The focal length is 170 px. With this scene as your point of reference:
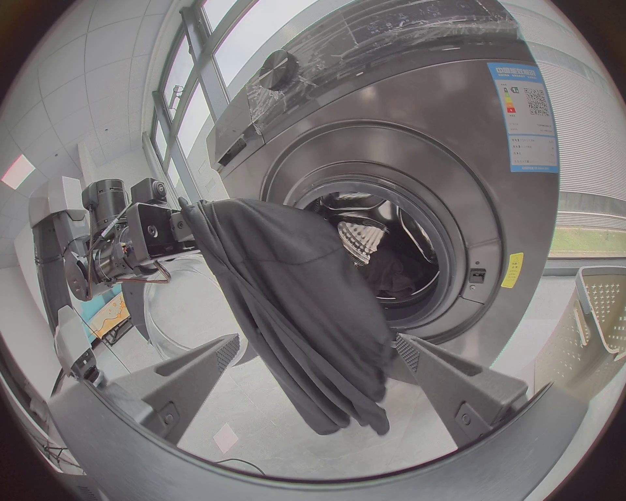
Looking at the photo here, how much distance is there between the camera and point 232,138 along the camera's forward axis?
272 mm

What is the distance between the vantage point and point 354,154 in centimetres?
19.6

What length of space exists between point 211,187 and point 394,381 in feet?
7.613

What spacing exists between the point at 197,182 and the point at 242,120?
2377 millimetres

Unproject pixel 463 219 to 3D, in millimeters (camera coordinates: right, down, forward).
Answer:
(178, -36, 160)

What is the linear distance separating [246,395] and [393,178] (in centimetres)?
88.1

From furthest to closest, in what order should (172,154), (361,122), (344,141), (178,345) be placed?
1. (172,154)
2. (178,345)
3. (344,141)
4. (361,122)

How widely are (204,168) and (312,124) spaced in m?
2.112

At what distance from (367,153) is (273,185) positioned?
182mm

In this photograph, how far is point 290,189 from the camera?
288 mm

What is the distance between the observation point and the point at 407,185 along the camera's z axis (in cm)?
18.2

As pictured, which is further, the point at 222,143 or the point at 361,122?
the point at 222,143

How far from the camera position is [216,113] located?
0.946 m

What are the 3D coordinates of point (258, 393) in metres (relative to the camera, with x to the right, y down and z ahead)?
(-0.228, 0.594, 0.546)

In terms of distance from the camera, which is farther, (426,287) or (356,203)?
(356,203)

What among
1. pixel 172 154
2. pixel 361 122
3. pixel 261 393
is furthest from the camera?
pixel 172 154

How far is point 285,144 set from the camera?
0.233m

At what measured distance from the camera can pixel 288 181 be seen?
27.9cm

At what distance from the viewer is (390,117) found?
14.3cm

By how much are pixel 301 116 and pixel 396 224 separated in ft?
1.365

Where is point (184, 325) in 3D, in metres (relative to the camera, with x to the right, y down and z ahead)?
(-0.339, 0.198, 0.354)

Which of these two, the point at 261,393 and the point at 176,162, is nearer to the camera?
the point at 261,393

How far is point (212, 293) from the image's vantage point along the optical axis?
32.9 cm
